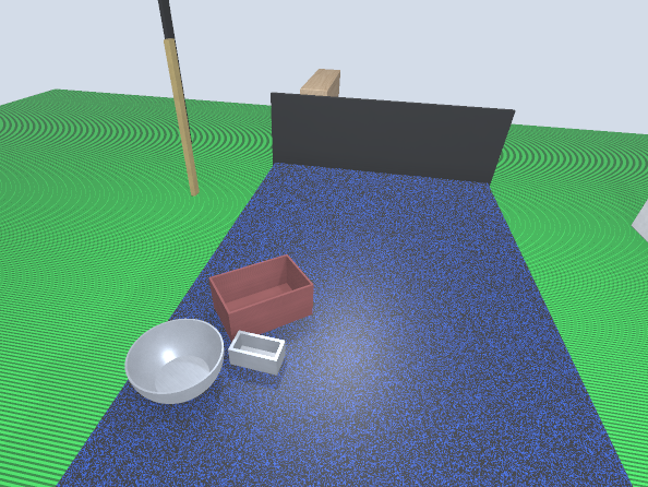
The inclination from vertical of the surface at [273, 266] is 0°.
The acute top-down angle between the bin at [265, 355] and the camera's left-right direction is 13°.
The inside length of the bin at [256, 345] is 91 millimetres.
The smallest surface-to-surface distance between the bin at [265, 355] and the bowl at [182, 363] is 11 millimetres.
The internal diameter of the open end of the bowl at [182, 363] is 173 millimetres.
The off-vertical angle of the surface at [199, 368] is 90°.
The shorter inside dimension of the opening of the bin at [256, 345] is 41 millimetres.
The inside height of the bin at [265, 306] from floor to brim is 90 millimetres.
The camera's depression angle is 34°.
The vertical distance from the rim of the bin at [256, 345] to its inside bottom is 39 millimetres.
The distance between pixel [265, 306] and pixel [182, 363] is 209 millimetres.
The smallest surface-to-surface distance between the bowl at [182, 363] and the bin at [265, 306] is 34 millimetres.
